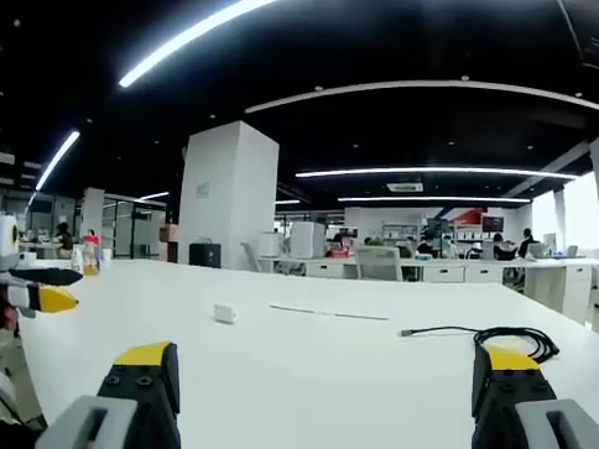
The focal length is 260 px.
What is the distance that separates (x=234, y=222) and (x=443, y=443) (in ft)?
10.777

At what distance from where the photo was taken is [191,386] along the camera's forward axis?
23.1 cm

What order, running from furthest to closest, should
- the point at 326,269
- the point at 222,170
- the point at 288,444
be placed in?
the point at 222,170 > the point at 326,269 > the point at 288,444

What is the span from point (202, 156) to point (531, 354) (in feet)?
12.963

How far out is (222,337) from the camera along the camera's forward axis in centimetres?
40.2

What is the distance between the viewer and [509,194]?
4647 millimetres

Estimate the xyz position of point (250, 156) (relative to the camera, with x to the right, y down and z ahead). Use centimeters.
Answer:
(-69.5, -95.6, 355.4)

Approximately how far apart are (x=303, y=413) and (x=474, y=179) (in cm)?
597.8

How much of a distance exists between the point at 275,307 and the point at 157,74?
9.891ft

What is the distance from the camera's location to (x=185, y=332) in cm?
40.5

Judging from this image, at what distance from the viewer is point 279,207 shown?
218.72 inches

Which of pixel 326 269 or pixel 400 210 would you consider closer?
pixel 326 269

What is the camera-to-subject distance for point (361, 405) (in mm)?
208

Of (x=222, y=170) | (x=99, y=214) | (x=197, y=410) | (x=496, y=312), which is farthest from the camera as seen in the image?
(x=99, y=214)

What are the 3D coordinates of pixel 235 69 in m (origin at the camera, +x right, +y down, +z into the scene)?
(-0.724, -1.675, 2.422)

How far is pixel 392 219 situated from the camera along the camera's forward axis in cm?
520.7

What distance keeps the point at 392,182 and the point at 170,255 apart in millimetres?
4385

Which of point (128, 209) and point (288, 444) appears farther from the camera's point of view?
point (128, 209)

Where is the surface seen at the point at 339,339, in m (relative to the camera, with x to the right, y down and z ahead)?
(0.065, 0.194, 0.407)

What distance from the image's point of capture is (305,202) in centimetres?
544.0

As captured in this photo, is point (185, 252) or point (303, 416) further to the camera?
point (185, 252)

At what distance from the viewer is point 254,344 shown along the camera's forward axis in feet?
1.244

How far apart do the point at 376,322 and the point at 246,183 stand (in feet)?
10.530
